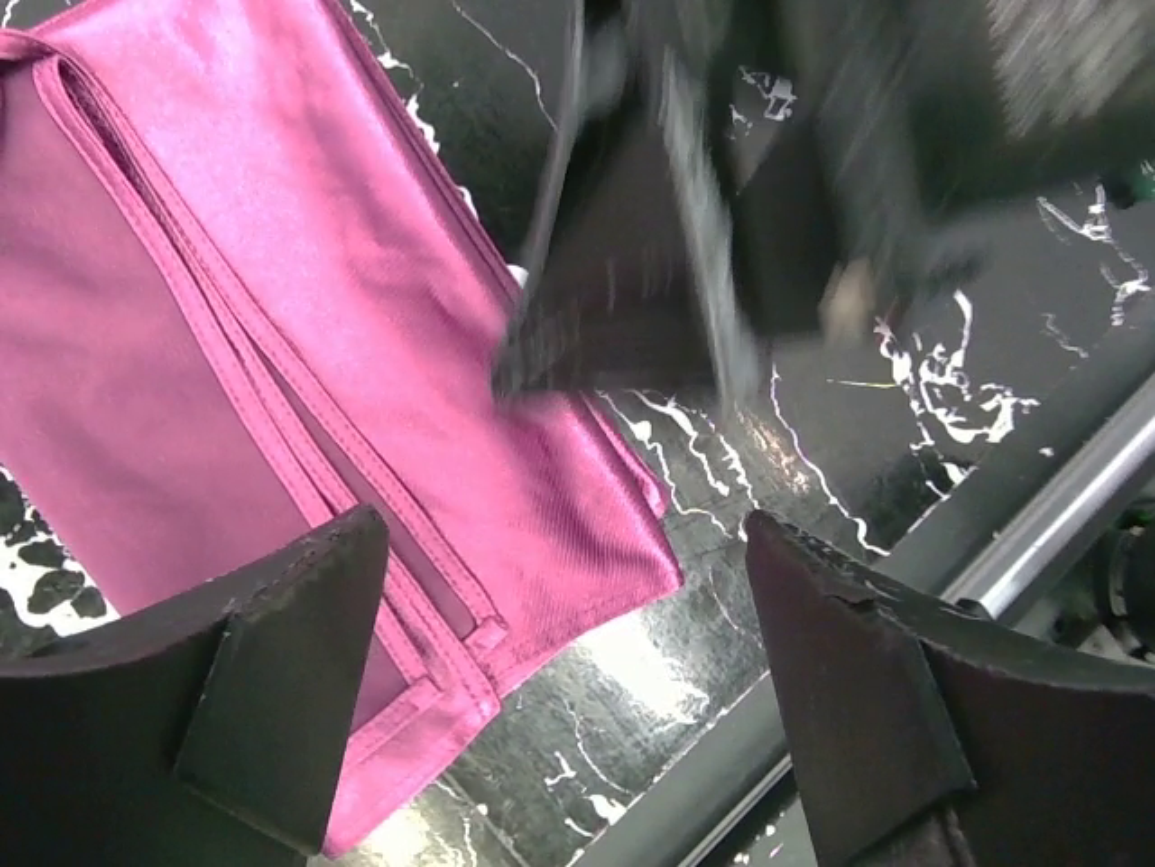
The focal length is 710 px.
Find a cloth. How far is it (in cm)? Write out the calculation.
Position in the image: (258, 293)
Edge pixels: (51, 522), (484, 235)
Span in the image = √((484 − 51)² + (522 − 235)²) = 519 px
Real span ≈ 16.3 cm
Distance from the camera = focal length × real span / span in the image = 710 × 16.3 / 519 = 22.3 cm
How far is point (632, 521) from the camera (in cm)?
24.3
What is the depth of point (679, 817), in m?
0.255
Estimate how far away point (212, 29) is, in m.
0.225
